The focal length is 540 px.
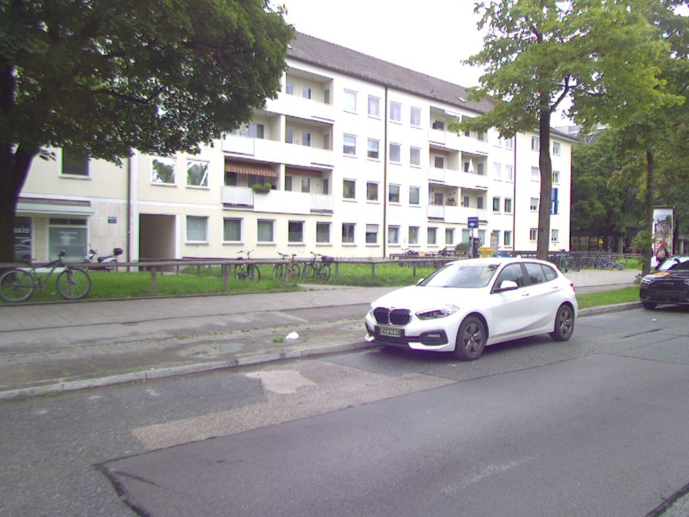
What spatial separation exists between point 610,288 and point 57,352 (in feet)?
58.6

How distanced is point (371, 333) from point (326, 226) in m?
28.3

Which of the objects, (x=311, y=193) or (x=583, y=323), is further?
(x=311, y=193)

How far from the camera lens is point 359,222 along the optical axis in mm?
37529

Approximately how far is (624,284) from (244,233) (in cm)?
2005

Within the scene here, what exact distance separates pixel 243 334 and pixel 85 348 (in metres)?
2.38

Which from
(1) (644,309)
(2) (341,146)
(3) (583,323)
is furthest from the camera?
(2) (341,146)

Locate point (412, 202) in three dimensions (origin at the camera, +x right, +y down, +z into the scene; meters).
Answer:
(5.13, -4.09, 41.04)

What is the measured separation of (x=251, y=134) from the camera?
33.8 meters

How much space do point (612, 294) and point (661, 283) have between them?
9.11 ft

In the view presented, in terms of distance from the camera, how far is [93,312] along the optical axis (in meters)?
10.6

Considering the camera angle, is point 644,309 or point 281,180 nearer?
point 644,309

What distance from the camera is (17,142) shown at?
456 inches

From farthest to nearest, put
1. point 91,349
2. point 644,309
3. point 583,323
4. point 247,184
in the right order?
point 247,184, point 644,309, point 583,323, point 91,349

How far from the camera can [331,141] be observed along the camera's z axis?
35936 mm

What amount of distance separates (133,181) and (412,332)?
23.5 metres

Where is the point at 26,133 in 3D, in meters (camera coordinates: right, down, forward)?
(-6.21, -2.35, 10.77)

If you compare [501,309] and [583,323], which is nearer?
[501,309]

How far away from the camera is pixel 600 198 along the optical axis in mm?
59933

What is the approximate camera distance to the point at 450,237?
1764 inches

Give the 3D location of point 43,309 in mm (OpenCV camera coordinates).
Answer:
(-5896, 966, 10853)

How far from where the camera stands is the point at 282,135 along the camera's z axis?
33191 mm

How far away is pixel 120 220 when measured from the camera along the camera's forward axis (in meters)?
27.2
